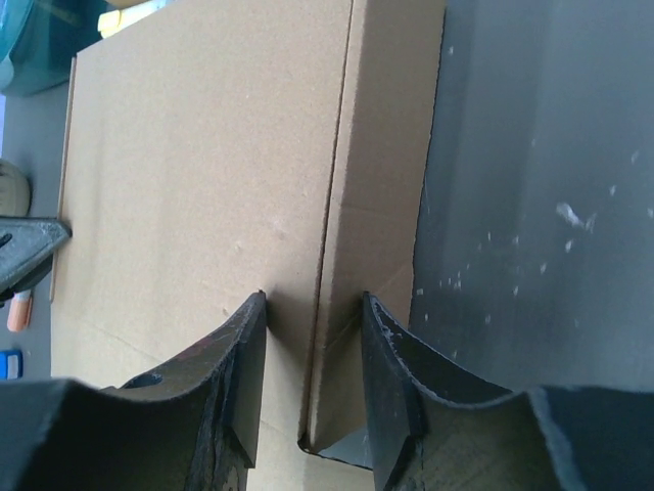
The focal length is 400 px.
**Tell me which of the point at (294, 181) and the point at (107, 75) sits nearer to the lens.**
point at (294, 181)

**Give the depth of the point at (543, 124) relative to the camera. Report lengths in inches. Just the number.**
5.9

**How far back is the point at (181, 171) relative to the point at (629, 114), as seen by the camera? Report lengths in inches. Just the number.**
2.2

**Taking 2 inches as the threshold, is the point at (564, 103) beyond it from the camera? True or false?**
True

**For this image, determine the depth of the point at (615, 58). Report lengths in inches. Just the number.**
5.4

